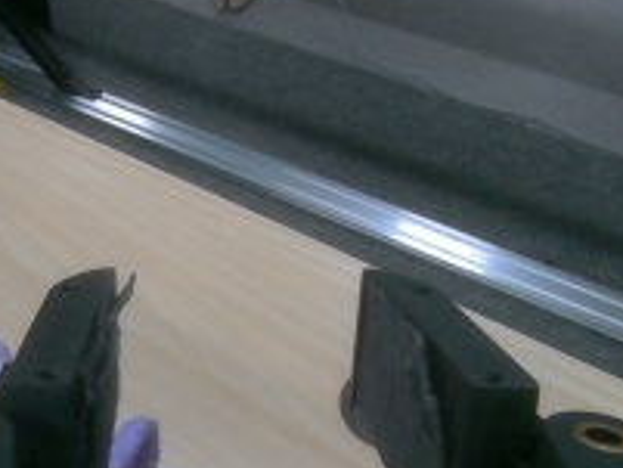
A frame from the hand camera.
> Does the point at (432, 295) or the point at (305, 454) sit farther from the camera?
point at (305, 454)
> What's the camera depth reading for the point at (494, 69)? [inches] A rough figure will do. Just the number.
64
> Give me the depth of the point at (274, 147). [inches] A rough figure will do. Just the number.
55
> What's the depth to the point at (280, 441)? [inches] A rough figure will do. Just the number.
14
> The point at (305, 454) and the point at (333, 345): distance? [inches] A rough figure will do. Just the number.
3
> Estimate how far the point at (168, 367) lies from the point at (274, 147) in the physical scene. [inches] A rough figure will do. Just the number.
42
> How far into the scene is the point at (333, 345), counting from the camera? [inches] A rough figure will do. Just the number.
15
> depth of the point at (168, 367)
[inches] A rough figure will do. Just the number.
15
